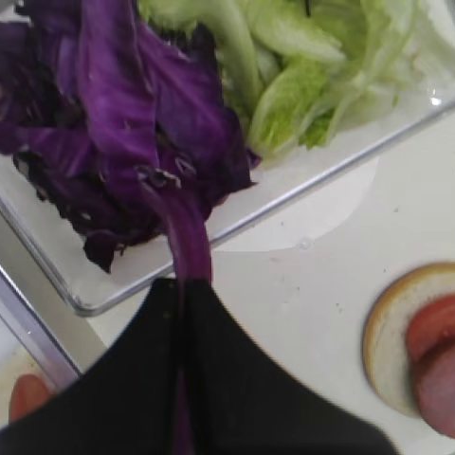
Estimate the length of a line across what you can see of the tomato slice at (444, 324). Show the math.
Real size ≈ 2.0 cm
Endpoints: (435, 300), (450, 338)
Size in pixels = √((450 - 435)² + (338 - 300)²) = 41 px
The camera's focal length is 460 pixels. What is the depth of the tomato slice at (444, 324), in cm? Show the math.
Depth = focal length × real size / size in pixels = 460 × 2.0 / 41 = 22.4 cm
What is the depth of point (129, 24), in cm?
17.2
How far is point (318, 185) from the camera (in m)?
0.23
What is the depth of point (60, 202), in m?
0.20
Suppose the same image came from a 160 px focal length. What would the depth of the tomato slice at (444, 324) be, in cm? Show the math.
Depth = focal length × real size / size in pixels = 160 × 2.0 / 41 = 7.8 cm
